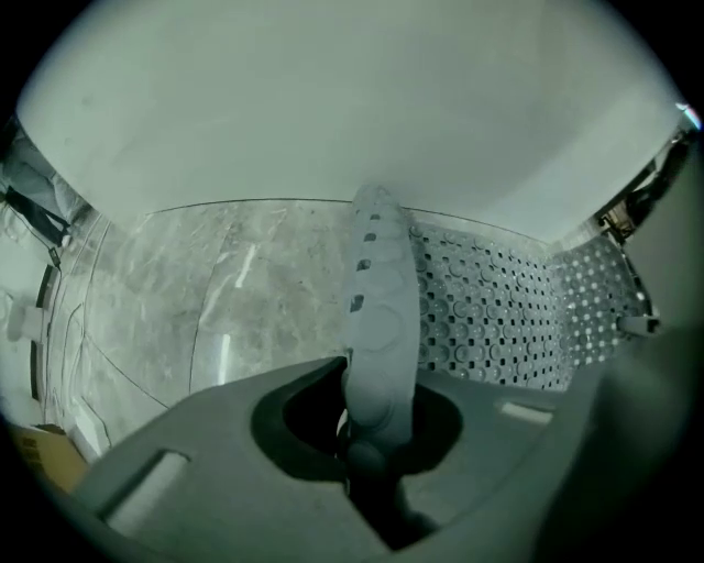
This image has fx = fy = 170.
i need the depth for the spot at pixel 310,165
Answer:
about 7.6 inches
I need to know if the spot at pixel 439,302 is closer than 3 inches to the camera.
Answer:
no
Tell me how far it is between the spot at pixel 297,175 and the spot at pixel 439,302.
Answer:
about 10.0 inches
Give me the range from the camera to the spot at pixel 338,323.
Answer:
about 7.1 inches
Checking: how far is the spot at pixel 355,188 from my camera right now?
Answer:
about 8.8 inches
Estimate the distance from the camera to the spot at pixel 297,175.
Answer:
about 8.2 inches
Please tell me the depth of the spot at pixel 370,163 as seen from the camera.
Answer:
about 7.4 inches
